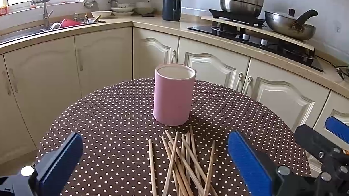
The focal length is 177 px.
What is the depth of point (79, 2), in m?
1.349
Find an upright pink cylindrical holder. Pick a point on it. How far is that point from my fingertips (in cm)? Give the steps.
Where the fingertips would meet: pixel (155, 129), depth ≈ 13.1 cm
Upright pink cylindrical holder: pixel (172, 99), depth ≈ 34.3 cm
Ahead = object depth − fingertip depth = 34.3 − 13.1 = 21.2 cm
Right of the fingertips ≈ 3.5 cm
Down from the fingertips ≈ -0.4 cm
Distance = √(ahead² + right² + down²) = √(21.2² + 3.5² + (-0.4)²) = 21.5 cm
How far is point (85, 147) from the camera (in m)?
0.295
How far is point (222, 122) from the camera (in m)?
0.384
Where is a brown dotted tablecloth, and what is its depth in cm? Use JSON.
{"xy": [102, 115], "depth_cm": 38.7}
